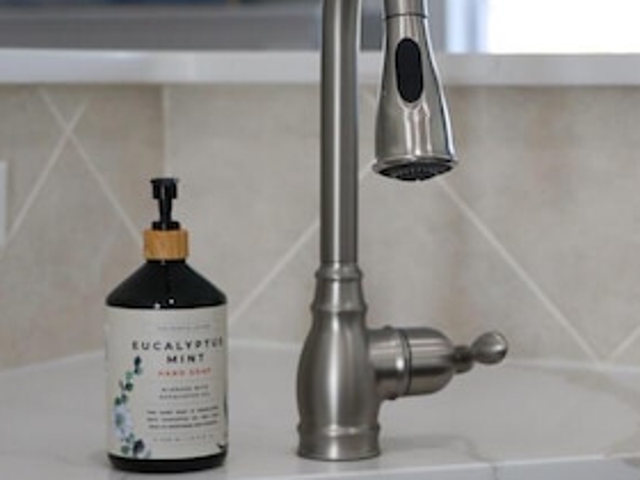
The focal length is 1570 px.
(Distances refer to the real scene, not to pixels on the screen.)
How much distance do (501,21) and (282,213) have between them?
218 cm

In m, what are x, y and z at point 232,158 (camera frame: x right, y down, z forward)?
(-0.08, -0.08, 1.49)

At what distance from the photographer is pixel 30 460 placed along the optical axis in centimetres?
106

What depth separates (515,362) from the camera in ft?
4.56

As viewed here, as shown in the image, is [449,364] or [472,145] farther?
[472,145]

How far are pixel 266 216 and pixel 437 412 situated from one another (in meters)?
0.34

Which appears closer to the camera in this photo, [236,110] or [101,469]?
[101,469]

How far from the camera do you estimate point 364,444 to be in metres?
1.05

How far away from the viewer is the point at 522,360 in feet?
4.57

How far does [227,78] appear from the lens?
57.4 inches

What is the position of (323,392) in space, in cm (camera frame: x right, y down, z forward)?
(0, 10, 104)

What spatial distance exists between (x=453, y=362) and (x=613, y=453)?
13 cm

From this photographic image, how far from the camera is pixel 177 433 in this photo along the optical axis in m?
1.00

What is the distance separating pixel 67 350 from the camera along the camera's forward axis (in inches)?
57.0

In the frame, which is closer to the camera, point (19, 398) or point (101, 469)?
point (101, 469)

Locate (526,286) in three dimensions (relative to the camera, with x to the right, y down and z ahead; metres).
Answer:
(0.18, 0.04, 1.38)

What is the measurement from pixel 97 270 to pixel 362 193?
26cm

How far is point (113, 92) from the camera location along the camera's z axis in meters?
1.48

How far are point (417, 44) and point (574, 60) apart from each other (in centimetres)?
45

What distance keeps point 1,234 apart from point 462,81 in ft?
1.36

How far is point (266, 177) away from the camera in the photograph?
147 centimetres
